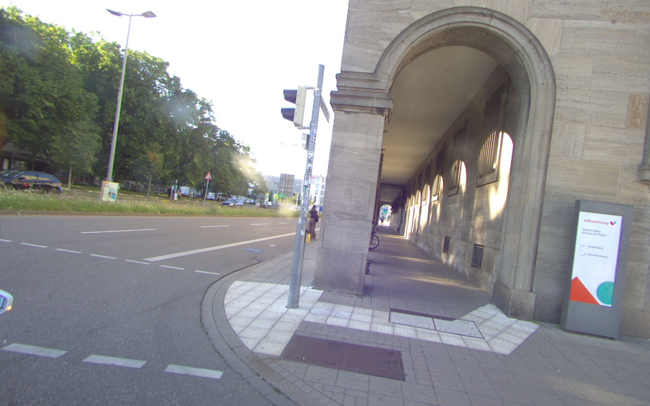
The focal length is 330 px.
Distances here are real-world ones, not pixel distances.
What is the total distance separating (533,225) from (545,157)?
1.08 m

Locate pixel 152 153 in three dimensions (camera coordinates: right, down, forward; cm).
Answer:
(-2142, -697, 4123)

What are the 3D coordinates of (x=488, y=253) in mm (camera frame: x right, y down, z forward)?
(3500, 857, 7203)

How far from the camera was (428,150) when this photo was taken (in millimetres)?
18481

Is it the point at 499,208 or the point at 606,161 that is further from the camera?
the point at 499,208

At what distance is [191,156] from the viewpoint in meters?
56.5

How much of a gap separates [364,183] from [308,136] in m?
1.48

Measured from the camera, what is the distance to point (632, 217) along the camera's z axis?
16.1 feet

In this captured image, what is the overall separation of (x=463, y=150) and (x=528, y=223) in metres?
7.23

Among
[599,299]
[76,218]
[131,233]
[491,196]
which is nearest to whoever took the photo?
[599,299]

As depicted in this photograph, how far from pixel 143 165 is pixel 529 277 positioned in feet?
144

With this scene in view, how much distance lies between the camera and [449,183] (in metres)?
12.0

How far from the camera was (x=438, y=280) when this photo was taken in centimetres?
803

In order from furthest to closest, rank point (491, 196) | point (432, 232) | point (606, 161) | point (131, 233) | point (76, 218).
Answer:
point (432, 232) → point (76, 218) → point (131, 233) → point (491, 196) → point (606, 161)

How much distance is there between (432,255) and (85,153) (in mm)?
31114

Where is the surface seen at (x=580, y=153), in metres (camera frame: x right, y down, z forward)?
(4.11, -0.92, 5.40)

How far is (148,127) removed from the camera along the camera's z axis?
1598 inches

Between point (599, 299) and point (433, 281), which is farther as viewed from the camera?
point (433, 281)

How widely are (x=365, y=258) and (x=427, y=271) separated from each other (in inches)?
160

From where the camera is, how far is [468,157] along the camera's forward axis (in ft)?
33.1

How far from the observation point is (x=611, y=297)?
16.2 ft

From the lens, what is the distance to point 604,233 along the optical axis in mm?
5004

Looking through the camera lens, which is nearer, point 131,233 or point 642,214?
point 642,214
